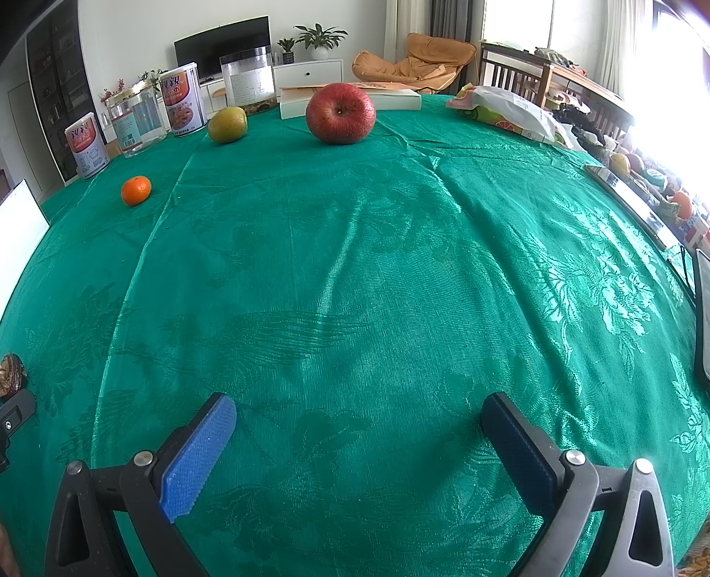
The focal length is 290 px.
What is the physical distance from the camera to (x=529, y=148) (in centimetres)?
30.2

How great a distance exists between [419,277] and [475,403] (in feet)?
0.236

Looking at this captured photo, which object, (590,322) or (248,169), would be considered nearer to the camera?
(590,322)

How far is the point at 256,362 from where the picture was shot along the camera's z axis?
0.122 metres

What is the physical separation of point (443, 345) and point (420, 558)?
0.092 metres

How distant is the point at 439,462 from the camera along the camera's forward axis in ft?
0.304

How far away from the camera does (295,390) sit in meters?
0.113

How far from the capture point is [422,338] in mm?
129

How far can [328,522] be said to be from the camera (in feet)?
0.258

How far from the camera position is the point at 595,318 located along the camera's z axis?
133 millimetres

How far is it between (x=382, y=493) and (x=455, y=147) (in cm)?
31.2

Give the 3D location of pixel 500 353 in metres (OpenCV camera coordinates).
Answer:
(0.068, 0.029, 0.122)

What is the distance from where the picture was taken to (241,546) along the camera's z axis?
70 mm

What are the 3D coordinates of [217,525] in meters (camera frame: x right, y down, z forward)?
(-0.054, 0.089, 0.074)

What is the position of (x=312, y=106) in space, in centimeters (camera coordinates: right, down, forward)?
(-4.0, -17.4, 23.7)

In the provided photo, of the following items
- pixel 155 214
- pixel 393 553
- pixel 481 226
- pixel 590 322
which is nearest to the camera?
pixel 393 553

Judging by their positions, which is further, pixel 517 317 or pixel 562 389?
pixel 517 317

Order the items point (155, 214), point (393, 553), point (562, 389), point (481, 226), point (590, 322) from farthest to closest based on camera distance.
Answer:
point (155, 214) > point (481, 226) > point (590, 322) > point (562, 389) > point (393, 553)

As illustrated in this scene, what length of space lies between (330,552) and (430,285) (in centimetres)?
13.2

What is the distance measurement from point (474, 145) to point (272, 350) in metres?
0.300

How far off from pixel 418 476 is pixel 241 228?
177 mm

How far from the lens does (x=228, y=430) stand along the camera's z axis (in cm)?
9.6
